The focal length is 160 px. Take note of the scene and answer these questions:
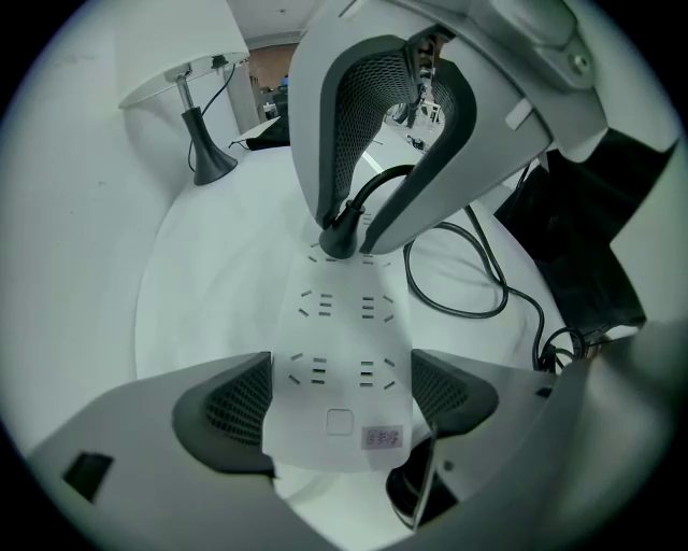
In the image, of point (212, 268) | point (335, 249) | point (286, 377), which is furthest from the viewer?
point (212, 268)

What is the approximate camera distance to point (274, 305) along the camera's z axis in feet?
0.441

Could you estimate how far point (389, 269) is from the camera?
0.409 ft

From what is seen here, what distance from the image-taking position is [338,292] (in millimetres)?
114

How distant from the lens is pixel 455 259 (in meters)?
0.166

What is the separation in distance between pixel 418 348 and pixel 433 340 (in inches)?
0.65

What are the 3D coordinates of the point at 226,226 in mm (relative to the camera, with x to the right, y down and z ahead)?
(-150, -64, 177)

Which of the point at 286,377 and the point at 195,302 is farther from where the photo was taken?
the point at 195,302

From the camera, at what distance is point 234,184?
22.2cm

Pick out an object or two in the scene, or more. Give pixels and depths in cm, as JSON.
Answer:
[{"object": "black plug", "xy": [341, 236], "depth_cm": 10.7}, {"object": "power strip", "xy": [339, 324], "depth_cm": 10.4}]

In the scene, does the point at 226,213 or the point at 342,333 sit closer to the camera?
the point at 342,333

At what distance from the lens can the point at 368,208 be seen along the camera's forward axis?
15.6cm

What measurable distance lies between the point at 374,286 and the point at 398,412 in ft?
0.282

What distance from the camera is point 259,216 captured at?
184 millimetres

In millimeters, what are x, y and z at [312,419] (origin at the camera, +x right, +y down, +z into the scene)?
(-19, 85, 77)

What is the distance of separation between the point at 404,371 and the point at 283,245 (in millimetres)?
157

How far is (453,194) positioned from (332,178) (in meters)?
0.068

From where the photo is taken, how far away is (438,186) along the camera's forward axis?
7.0 cm
